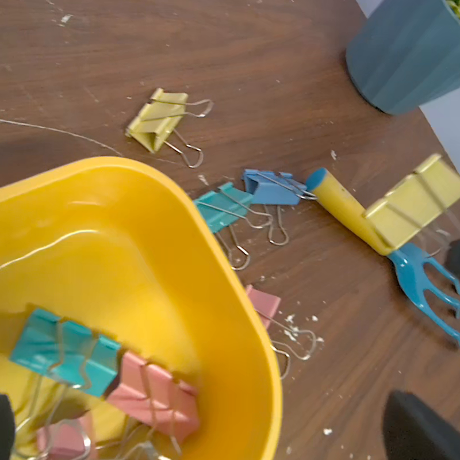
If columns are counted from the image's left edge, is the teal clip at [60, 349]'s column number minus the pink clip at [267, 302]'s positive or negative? negative
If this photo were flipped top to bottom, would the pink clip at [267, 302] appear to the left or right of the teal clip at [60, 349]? right
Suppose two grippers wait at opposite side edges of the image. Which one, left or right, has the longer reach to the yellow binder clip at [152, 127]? right
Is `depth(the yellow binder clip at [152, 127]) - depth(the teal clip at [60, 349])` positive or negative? positive
